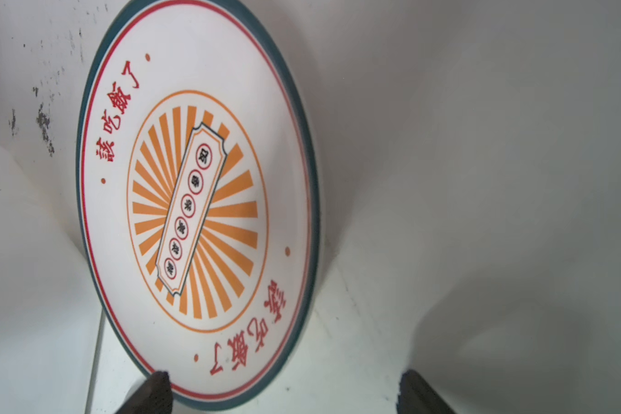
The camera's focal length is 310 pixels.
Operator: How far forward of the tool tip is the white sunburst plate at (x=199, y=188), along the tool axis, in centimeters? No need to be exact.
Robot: 7 cm
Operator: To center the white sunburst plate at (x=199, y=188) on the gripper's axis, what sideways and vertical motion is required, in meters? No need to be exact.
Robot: Left: 0.04 m, then up: 0.03 m
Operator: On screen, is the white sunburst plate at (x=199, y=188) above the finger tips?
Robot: Yes
